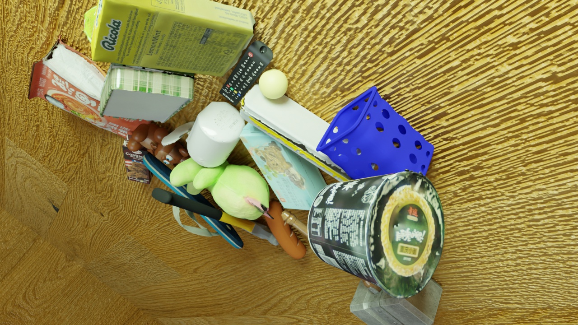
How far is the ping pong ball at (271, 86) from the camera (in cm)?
56.7
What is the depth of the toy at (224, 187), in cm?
76.2
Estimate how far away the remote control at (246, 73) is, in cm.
59.7
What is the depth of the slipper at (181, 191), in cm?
90.5
